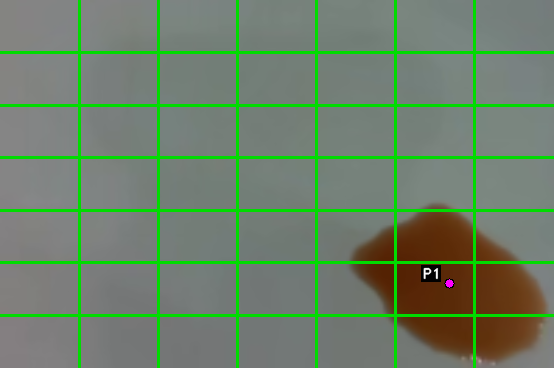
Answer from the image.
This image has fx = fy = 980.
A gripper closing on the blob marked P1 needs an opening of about 4.8 centimetres.
